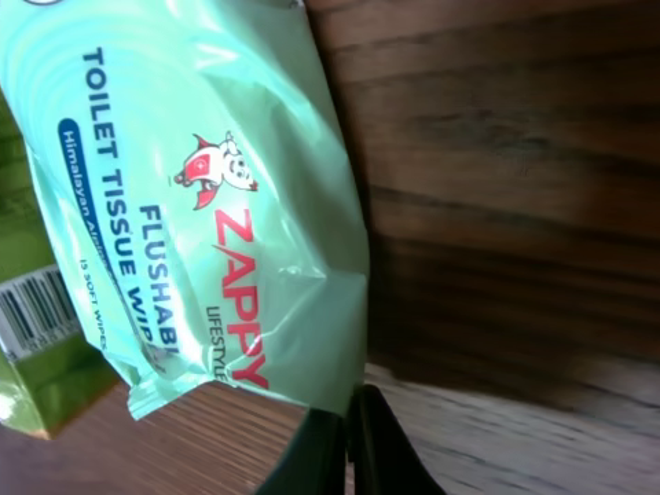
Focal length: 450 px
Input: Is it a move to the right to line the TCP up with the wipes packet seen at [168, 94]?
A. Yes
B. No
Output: B
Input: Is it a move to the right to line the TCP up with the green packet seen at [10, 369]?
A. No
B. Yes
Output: A
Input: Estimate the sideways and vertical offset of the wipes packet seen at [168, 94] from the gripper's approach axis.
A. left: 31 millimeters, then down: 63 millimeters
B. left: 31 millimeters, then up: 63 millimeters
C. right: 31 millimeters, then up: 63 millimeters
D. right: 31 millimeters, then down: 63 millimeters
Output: B
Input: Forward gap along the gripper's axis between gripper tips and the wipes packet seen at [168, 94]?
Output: 8 millimeters
